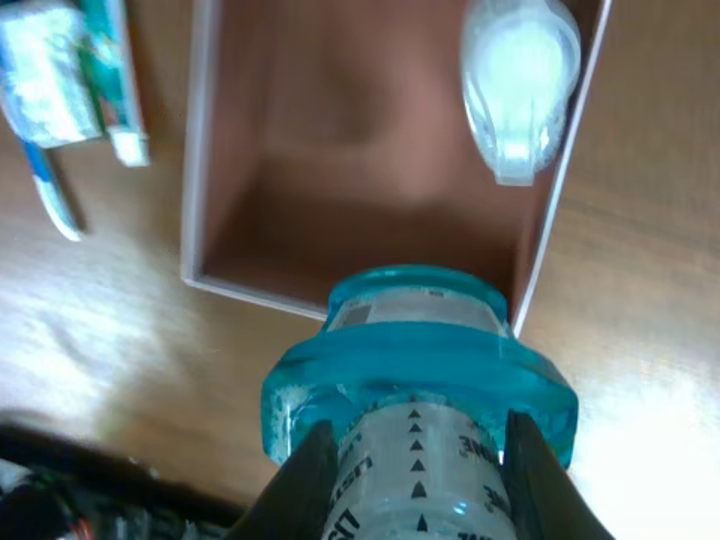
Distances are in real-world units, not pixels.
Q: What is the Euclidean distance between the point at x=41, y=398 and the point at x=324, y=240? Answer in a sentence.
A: Going straight from the point at x=41, y=398 to the point at x=324, y=240 covers 32.2 cm.
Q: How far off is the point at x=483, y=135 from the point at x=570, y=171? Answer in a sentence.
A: The direct distance between the point at x=570, y=171 and the point at x=483, y=135 works out to 12.7 cm.
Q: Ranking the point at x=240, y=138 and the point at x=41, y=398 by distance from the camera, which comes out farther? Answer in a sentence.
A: In this photo, of the point at x=240, y=138 and the point at x=41, y=398, the more distant one is the point at x=41, y=398.
